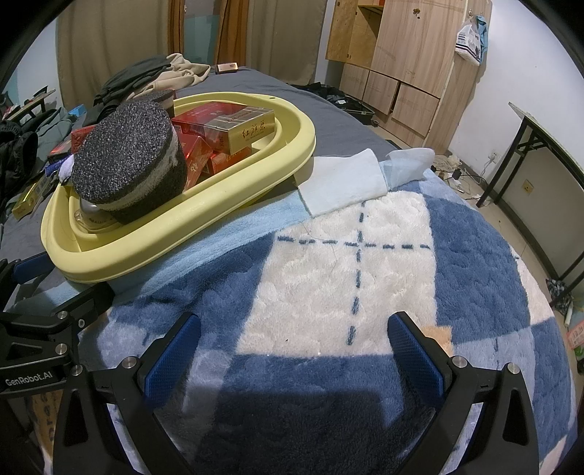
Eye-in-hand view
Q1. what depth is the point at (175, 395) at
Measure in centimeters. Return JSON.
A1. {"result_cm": 8.6}

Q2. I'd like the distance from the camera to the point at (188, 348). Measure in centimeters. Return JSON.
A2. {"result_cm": 9.2}

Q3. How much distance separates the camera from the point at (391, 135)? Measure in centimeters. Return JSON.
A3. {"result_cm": 148.8}

